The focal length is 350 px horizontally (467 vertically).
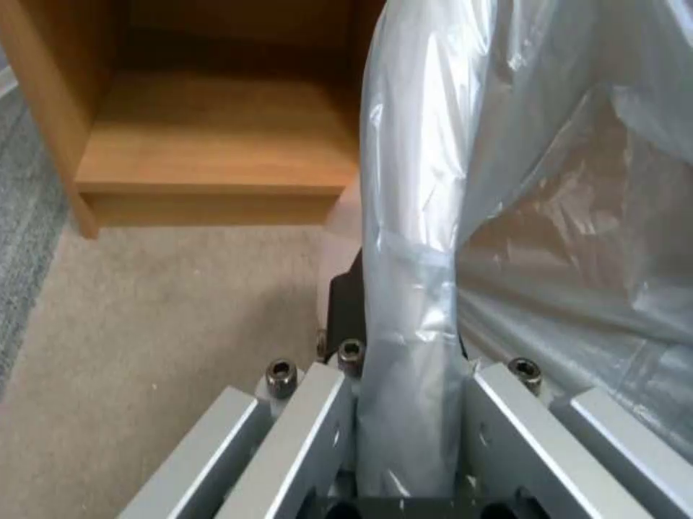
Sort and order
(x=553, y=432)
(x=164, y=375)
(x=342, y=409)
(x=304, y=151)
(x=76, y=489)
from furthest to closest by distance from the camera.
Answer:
(x=304, y=151) → (x=164, y=375) → (x=76, y=489) → (x=342, y=409) → (x=553, y=432)

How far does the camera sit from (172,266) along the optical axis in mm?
447

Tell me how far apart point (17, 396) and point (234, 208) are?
26.5 cm

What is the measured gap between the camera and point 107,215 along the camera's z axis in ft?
1.466

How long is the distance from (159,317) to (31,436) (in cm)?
13.5

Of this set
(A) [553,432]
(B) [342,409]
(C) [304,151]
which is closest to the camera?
(A) [553,432]

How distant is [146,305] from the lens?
41.5cm

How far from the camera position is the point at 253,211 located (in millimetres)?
485

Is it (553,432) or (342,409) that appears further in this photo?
(342,409)

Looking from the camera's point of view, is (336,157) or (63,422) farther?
(336,157)

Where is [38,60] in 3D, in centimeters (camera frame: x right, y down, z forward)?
(-29.8, -14.3, 34.1)

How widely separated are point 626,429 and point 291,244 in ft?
1.467

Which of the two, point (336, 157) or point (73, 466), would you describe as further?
point (336, 157)

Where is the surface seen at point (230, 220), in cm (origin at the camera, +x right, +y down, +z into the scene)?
(-16.0, -3.8, 48.8)

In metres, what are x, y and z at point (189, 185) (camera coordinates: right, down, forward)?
(-0.192, -0.066, 0.431)

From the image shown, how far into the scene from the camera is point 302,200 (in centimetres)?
48.6

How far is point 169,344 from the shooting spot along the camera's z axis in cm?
39.7

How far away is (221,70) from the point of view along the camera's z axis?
1.849ft

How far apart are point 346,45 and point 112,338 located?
0.520 m

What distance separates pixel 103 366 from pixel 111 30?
37.0cm

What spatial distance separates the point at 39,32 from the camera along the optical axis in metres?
0.343

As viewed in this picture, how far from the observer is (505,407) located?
3.14 inches

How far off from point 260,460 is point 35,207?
553mm
